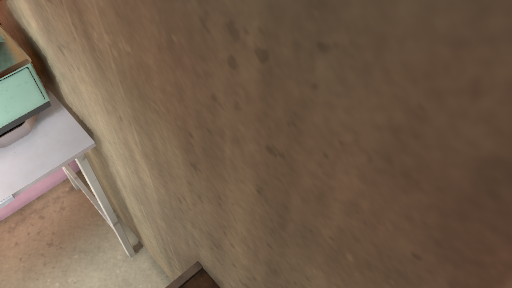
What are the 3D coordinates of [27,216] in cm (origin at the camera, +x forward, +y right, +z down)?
(209.7, -103.6, 32.9)

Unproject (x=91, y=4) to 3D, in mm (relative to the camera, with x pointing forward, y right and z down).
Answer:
(662, -236, -200)

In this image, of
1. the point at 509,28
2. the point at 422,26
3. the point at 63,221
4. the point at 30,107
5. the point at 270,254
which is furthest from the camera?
the point at 63,221

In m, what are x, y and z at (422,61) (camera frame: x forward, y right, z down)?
(0.263, 0.095, -0.047)

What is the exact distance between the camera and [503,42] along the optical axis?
0.719 feet

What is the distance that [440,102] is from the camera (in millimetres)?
270

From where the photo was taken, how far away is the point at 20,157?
4.100 ft

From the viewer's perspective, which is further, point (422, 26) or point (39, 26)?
point (39, 26)

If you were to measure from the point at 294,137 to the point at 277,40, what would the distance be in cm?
10.3

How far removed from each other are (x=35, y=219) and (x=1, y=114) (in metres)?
1.064

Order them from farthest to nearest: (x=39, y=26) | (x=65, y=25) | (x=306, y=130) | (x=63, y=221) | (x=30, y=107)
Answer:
(x=63, y=221)
(x=30, y=107)
(x=39, y=26)
(x=65, y=25)
(x=306, y=130)

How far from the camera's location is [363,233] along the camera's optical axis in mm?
432

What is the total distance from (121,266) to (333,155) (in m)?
1.791

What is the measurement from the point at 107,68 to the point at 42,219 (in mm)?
1551

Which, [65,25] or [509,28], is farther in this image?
[65,25]

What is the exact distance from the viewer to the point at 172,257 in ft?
5.036

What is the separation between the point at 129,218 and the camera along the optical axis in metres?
1.849

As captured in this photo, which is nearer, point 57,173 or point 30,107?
point 30,107

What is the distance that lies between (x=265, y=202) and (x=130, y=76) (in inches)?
12.02

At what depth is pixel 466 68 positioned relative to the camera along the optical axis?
24.3 centimetres

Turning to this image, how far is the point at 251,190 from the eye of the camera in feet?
1.954

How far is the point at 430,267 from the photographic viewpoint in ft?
1.239

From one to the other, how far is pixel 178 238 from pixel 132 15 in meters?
0.784
